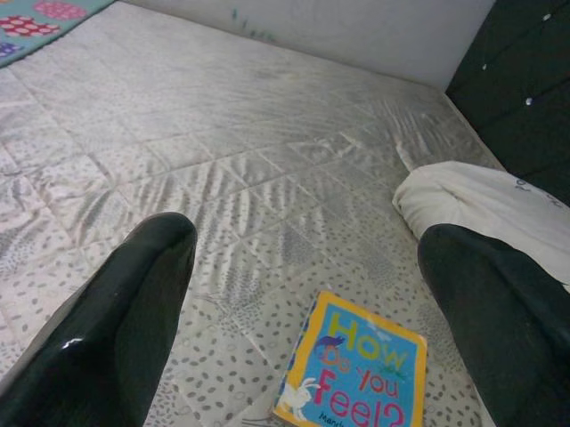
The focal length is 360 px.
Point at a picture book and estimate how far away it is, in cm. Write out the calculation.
Location: (351, 375)
Edges: (295, 351), (423, 406)
Span in the image = √((423 - 295)² + (406 - 351)²) = 139 px
Physical span ≈ 17.5 cm
Distance = focal length · physical span / span in the image = 360 · 17.5 / 139 = 45.3 cm
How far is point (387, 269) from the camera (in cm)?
62.5
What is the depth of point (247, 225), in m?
0.609
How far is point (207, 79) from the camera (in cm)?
97.8
